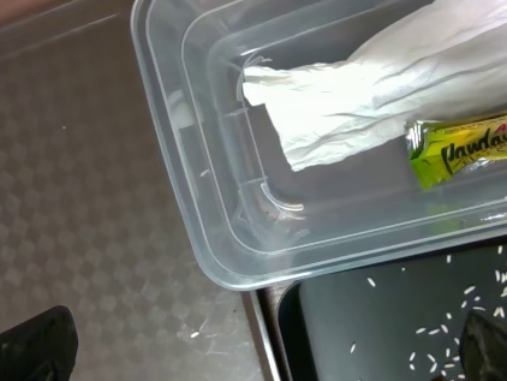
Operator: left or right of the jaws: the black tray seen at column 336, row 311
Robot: right
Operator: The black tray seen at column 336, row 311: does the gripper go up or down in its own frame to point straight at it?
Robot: down
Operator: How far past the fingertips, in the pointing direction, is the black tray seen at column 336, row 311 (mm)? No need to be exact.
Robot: 135
